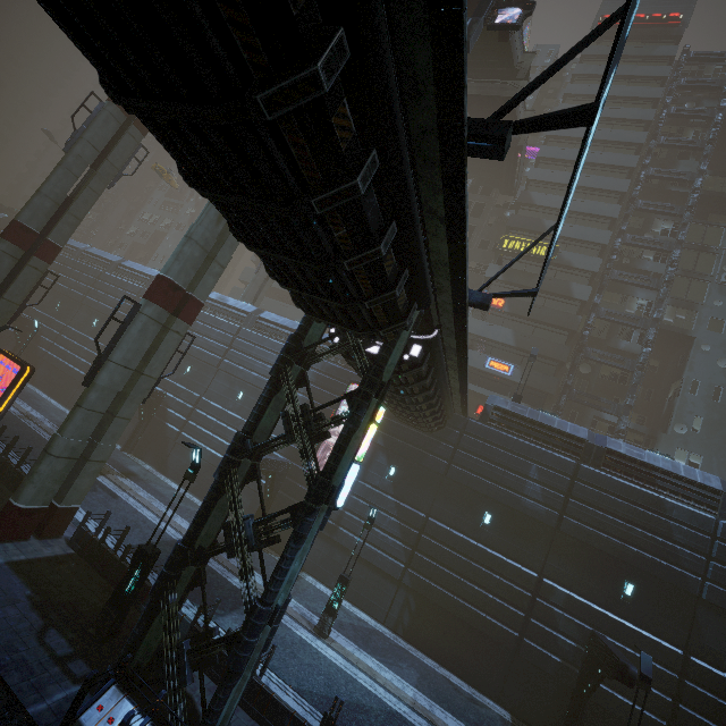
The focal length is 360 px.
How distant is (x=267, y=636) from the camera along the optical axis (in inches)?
338

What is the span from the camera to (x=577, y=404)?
31.5 m

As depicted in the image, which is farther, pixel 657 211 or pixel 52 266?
pixel 52 266

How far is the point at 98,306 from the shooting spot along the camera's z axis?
33.3 m

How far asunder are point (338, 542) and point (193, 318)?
574 inches

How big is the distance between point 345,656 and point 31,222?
2474cm

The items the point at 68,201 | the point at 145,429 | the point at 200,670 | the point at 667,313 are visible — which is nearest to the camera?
the point at 200,670

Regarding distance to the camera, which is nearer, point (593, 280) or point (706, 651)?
point (706, 651)

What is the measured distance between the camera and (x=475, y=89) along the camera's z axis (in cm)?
2753

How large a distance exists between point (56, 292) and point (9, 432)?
22.0 m

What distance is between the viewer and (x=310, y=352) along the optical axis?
10961 millimetres

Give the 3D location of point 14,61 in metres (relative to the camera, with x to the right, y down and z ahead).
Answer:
(-76.57, -66.12, 79.69)

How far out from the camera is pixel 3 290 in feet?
58.5

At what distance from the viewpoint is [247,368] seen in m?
26.6

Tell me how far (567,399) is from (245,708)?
31090 millimetres

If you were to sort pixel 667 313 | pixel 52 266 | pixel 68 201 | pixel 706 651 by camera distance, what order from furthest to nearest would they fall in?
pixel 52 266 → pixel 667 313 → pixel 68 201 → pixel 706 651

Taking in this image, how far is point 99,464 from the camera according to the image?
1377 centimetres

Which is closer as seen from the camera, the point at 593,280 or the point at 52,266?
the point at 593,280

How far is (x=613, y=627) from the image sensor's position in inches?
649

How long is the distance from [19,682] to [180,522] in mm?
11920

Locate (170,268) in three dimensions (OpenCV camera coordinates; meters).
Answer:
(-7.32, -3.60, 13.81)

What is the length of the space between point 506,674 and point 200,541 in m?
16.9

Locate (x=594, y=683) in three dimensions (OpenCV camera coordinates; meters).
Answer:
(9.61, 13.27, 15.03)
